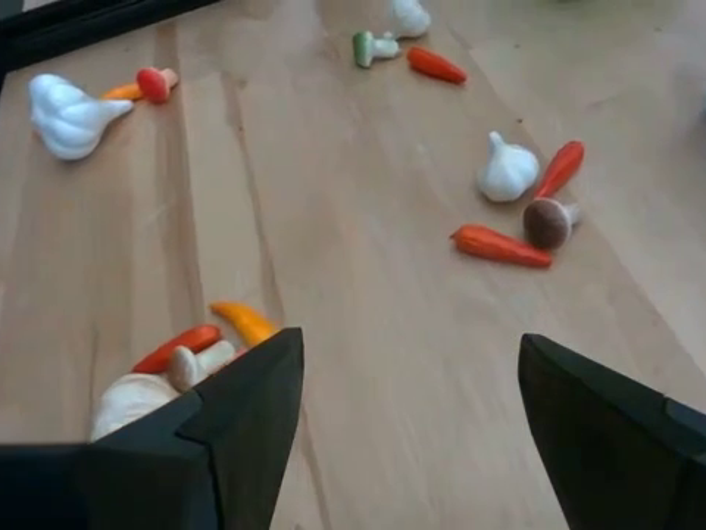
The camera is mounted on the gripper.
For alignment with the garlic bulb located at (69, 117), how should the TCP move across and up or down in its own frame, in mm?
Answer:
Left: 238 millimetres, up: 36 millimetres.
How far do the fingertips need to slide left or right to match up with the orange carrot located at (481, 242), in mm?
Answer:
Right: 52 millimetres.
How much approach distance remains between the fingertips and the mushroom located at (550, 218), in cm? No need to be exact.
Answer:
16 centimetres.
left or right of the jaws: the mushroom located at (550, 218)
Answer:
Right.
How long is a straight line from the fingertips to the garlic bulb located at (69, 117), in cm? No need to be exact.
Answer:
37 centimetres.
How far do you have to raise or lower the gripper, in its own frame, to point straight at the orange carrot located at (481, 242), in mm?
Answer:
Down: 26 millimetres.
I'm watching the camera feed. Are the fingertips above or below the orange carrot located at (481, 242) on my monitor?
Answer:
Below.
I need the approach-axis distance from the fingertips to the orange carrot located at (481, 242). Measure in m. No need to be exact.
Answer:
0.16 metres.
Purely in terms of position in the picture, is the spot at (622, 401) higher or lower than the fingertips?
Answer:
Lower.
